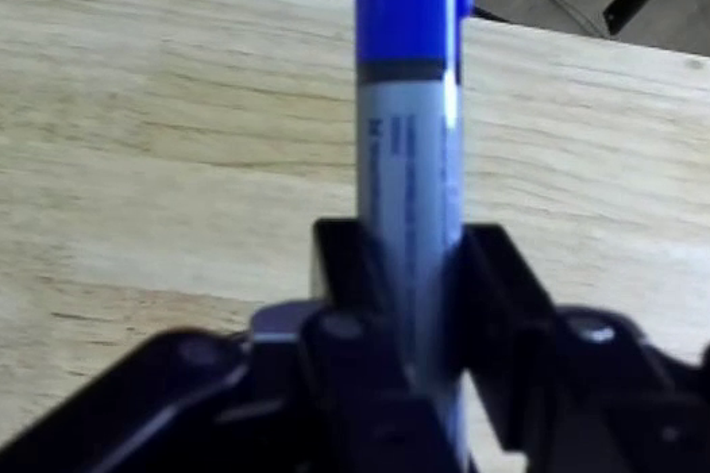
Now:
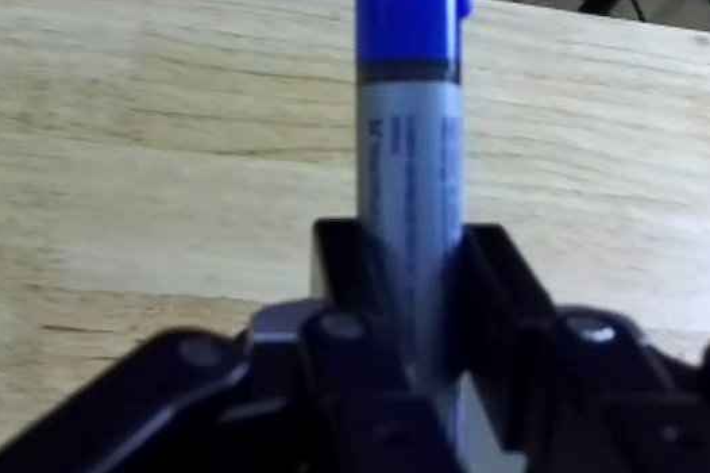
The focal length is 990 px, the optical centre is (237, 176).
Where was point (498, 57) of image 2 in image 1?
[488, 78]
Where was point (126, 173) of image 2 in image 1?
[134, 181]
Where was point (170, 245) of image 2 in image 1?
[166, 247]
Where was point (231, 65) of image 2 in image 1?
[237, 82]
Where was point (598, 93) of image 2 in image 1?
[580, 116]
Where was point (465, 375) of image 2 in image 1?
moved
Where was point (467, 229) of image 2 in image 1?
on the gripper
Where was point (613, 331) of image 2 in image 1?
on the gripper
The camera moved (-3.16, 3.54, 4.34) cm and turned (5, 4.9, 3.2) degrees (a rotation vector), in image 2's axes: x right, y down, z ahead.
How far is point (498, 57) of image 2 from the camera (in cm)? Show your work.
In image 1: (488, 78)
Lens distortion: small
Without the rotation = (488, 78) rotated by (-5, -4.9, -3.2) degrees = (395, 154)
Shift in x = 395 - 498 = -103 px
Pixels from centre = 395 - 237 = 158 px
Depth = (focal length * move right - pixels from centre * move ahead) / shift = (990 * (-3.16) - 158 * 4.34) / (-103) = (-3128.4 - 685.72) / (-103) = -3814.12 / (-103) = 37.0 cm
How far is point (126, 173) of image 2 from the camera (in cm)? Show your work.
In image 1: (134, 181)
Lens distortion: small
Without the rotation = (134, 181) rotated by (-5, -4.9, -3.2) degrees = (50, 277)
Shift in y = 277 - 173 = 104 px
Pixels from centre = 277 - 176 = 101 px
Depth = (focal length * move down - pixels from centre * move ahead) / shift = (990 * 3.54 - 101 * 4.34) / 104 = (3504.6 - 438.34) / 104 = 3066.26 / 104 = 29.5 cm
